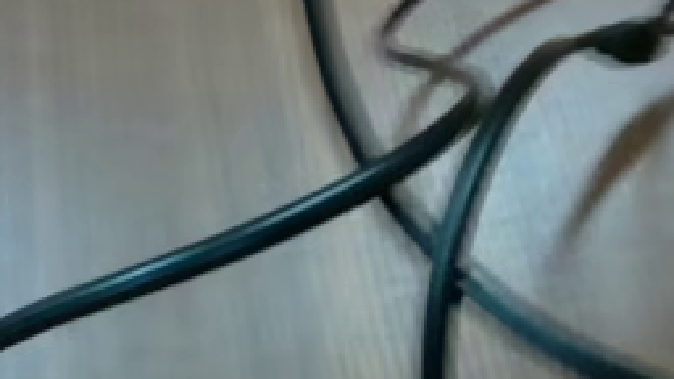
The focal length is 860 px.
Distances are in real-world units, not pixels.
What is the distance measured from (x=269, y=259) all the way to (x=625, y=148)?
8.7 cm

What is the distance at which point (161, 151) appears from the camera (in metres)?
0.23

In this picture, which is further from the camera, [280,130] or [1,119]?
[1,119]

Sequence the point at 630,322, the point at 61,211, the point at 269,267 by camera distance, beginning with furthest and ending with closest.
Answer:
1. the point at 61,211
2. the point at 269,267
3. the point at 630,322

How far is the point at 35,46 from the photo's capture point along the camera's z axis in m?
0.26

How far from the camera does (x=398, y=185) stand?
0.21 metres

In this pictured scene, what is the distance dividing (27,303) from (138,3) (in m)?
0.10

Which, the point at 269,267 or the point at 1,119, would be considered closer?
the point at 269,267

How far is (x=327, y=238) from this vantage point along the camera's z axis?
20.4 cm

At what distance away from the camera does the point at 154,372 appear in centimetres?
19.5

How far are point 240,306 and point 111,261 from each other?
0.122ft

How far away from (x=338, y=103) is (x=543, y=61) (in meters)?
0.05

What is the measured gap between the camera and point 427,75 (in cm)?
22.1

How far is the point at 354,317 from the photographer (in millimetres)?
192

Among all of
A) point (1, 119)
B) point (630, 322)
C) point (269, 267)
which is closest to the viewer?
point (630, 322)

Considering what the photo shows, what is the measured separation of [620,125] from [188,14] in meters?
0.12

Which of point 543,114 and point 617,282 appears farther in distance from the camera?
point 543,114

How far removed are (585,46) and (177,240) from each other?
0.11m

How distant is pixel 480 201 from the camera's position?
0.20 m

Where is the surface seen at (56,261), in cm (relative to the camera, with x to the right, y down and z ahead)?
(-7.1, 1.8, 21.6)

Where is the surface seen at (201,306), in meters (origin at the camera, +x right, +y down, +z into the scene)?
(-0.032, 0.028, 0.202)

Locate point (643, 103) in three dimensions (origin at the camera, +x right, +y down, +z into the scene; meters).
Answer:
(0.073, -0.020, 0.204)

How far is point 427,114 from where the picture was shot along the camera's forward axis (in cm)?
21.5
